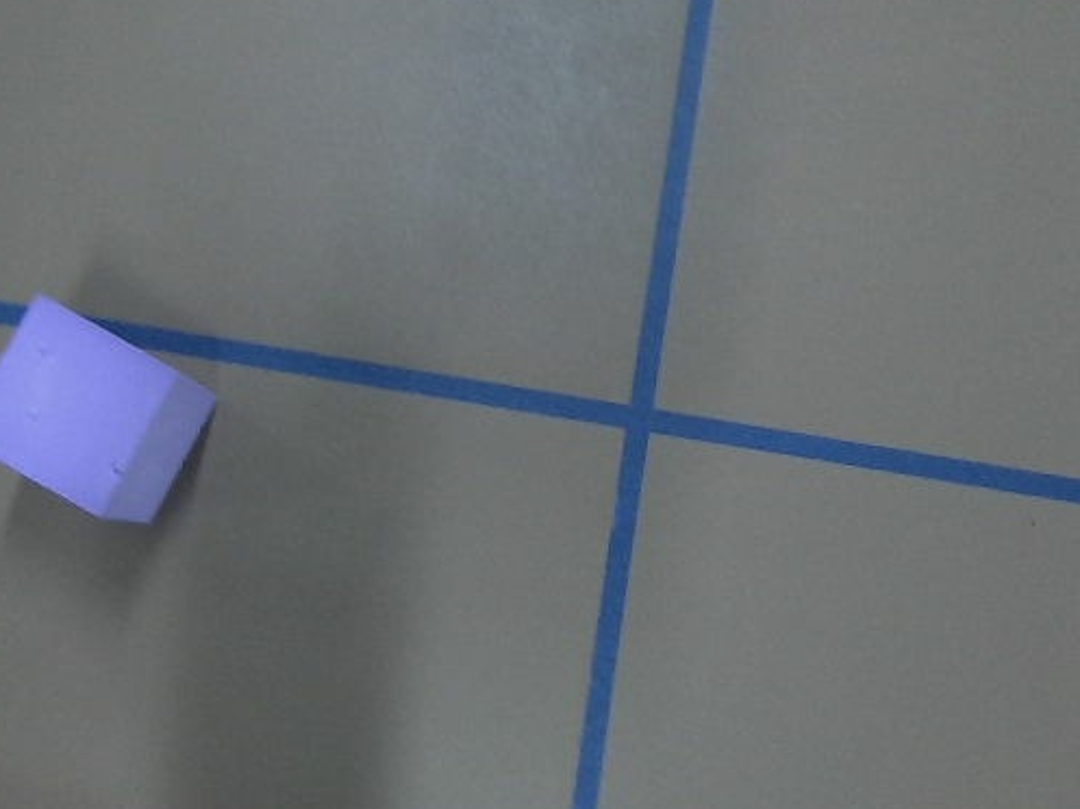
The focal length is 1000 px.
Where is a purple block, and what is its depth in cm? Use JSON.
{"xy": [98, 422], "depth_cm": 36.9}
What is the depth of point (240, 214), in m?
0.438
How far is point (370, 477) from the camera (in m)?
0.424
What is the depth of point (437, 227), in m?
0.435
